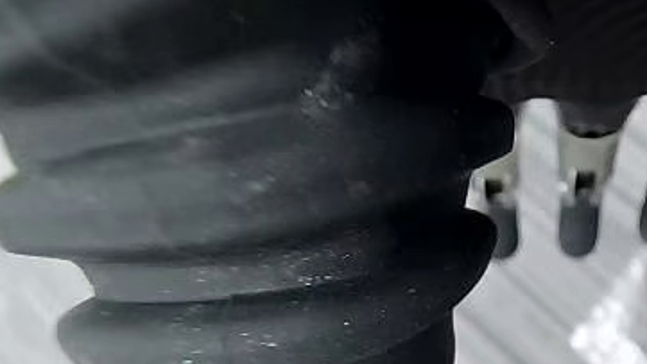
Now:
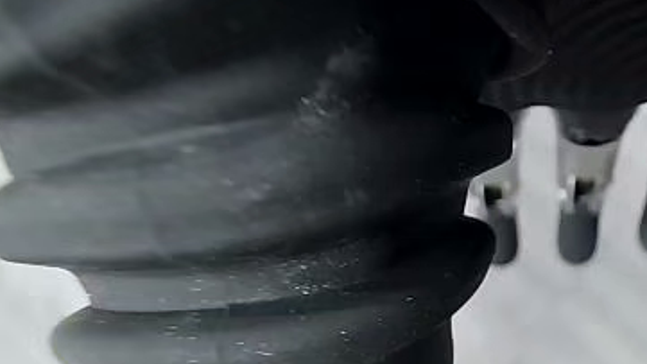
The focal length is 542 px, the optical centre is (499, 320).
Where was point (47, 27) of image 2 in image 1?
on the gripper
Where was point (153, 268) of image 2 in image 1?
on the gripper
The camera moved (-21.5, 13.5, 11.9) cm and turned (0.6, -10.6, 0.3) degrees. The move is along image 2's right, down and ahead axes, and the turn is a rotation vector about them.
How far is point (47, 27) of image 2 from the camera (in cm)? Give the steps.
Match in image 1: it moves with the camera, so can't triangulate
Depth by eye ≈ 3.7 cm
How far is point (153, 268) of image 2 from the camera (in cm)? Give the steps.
Match in image 1: it moves with the camera, so can't triangulate
Depth by eye ≈ 5.0 cm
